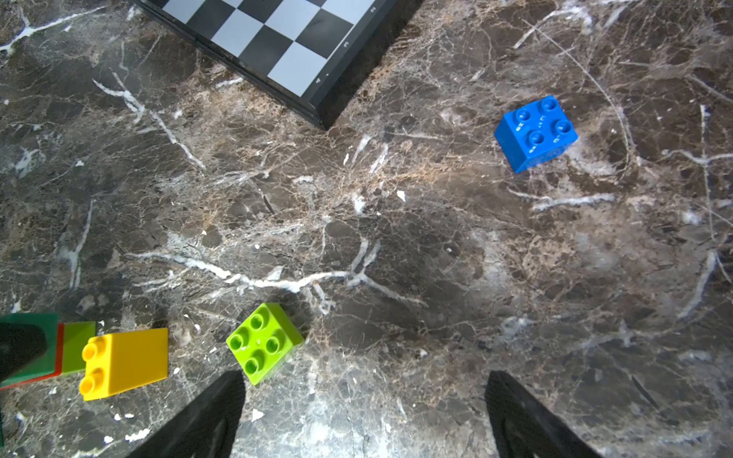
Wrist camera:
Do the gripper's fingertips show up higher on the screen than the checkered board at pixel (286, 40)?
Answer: no
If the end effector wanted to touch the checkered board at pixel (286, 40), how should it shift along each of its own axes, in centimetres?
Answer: 6 left / 12 up / 17 forward
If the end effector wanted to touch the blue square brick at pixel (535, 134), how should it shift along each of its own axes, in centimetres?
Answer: 10 right / 7 up / 10 forward
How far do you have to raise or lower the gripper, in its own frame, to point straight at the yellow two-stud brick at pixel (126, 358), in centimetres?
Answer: 4 down
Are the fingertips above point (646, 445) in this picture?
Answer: yes
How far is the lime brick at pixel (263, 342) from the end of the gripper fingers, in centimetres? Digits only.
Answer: 8
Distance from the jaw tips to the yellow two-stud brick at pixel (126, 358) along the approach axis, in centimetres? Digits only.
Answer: 4
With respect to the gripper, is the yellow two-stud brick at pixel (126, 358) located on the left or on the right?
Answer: left
